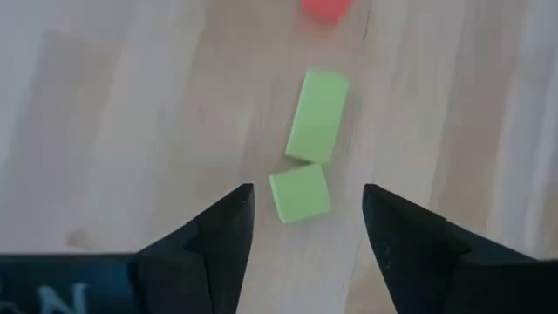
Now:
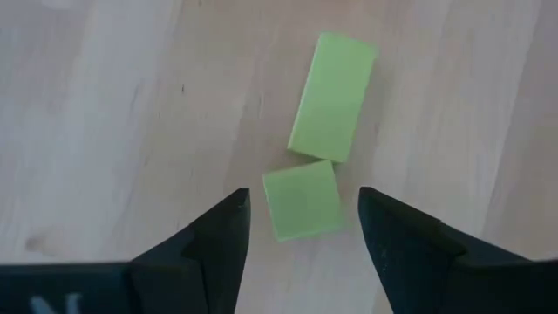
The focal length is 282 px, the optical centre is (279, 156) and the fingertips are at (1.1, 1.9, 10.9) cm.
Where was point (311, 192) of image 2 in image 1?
[307, 186]
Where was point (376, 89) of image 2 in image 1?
[349, 109]
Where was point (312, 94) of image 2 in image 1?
[303, 114]
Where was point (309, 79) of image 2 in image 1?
[300, 103]
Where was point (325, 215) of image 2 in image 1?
[318, 203]
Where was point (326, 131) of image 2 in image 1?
[314, 140]
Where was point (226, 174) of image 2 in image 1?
[237, 176]
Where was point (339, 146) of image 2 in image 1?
[324, 150]
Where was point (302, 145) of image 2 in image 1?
[296, 150]
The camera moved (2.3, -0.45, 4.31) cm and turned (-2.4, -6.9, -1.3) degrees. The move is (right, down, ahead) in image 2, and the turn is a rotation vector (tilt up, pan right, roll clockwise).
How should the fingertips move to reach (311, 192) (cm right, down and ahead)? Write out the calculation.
Same point in image 1: (307, 186)
Lens distortion: small
Without the rotation = (307, 186) rotated by (2.4, 6.9, 1.3) degrees = (341, 176)
Disparity in x = 341 − 311 = 30 px
Pixels from centre = 341 − 279 = 62 px
Depth = (focal length × move right − pixels from centre × move ahead) ÷ disparity = (282 × 2.3 − 62 × 4.31) ÷ 30 = (648.6 − 267.22) ÷ 30 = 381.38 ÷ 30 = 12.7 cm
Right of the camera = (x − centre x) × depth ÷ focal length = (311 − 279) × 12.7 ÷ 282 = 1.4 cm
Down from the camera = (y − centre y) × depth ÷ focal length = (192 − 156) × 12.7 ÷ 282 = 1.6 cm
From the fingertips = (right, down, depth) − fingertips = (1.4, 1.6, 12.7) − (1.1, 1.9, 10.9) = (0.3, -0.3, 1.8) cm
Between the fingers? no
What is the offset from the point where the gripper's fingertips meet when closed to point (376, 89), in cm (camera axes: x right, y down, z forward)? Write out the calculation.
Same point in image 1: (349, 109)
Lens distortion: small
Without the rotation = (349, 109) rotated by (2.4, 6.9, 1.3) degrees = (388, 97)
Disparity in x = 388 − 376 = 12 px
Pixels from centre = 388 − 279 = 109 px
Depth = (focal length × move right − pixels from centre × move ahead) ÷ disparity = (282 × 2.3 − 109 × 4.31) ÷ 12 = (648.6 − 469.79) ÷ 12 = 178.81 ÷ 12 = 14.9 cm
Right of the camera = (x − centre x) × depth ÷ focal length = (376 − 279) × 14.9 ÷ 282 = 5.1 cm
Down from the camera = (y − centre y) × depth ÷ focal length = (89 − 156) × 14.9 ÷ 282 = -3.5 cm
From the fingertips = (right, down, depth) − fingertips = (5.1, -3.5, 14.9) − (1.1, 1.9, 10.9) = (4.0, -5.4, 4.0) cm
Between the fingers? no
